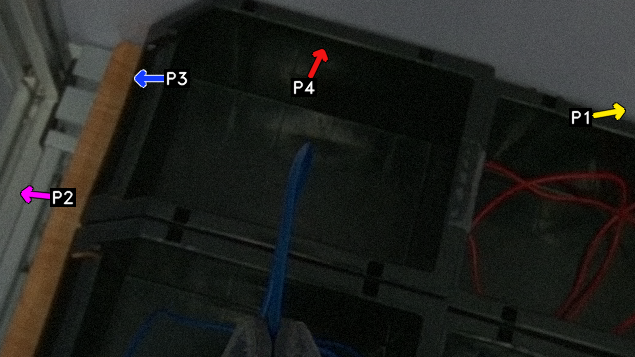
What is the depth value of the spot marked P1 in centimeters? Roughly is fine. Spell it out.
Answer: Forty centimetres
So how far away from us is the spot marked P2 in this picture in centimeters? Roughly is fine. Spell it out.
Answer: Forty-six centimetres
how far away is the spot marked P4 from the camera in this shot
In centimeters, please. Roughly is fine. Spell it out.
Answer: Forty centimetres
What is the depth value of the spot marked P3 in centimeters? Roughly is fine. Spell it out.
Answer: Forty-two centimetres
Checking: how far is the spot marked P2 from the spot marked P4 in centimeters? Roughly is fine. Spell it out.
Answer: Twenty centimetres
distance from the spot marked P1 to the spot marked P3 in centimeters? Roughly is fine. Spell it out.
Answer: Twenty-five centimetres
